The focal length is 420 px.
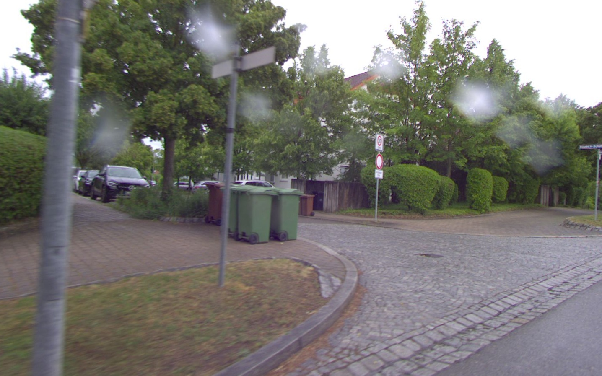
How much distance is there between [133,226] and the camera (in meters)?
9.53

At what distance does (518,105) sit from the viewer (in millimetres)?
22309

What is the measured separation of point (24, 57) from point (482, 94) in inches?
760

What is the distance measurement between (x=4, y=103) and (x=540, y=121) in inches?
1161

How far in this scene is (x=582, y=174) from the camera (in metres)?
32.1

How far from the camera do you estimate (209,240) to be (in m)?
8.23

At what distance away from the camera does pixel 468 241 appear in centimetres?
986

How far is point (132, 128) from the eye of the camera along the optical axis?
30.4 ft

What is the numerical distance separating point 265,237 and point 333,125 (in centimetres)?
1773

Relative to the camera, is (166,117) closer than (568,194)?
Yes

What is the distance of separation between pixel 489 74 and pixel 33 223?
78.4 feet

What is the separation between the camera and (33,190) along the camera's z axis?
8800mm

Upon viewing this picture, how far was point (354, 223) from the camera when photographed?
582 inches

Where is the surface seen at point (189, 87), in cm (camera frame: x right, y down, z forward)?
(-245, -213, 914)

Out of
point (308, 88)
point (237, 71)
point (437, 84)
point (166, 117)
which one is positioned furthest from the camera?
point (308, 88)

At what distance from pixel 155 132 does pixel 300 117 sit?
13.3m

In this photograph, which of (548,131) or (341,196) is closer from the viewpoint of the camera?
(341,196)

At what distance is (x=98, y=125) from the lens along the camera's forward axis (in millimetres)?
9596

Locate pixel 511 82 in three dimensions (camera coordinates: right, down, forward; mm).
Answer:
(11694, -5648, 22600)

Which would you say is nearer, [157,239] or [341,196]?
[157,239]

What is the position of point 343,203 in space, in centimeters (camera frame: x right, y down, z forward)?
(212, 71, 2069)

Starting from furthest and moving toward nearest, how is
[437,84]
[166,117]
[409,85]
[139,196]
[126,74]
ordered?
[437,84], [409,85], [139,196], [126,74], [166,117]

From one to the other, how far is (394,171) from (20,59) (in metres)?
14.8
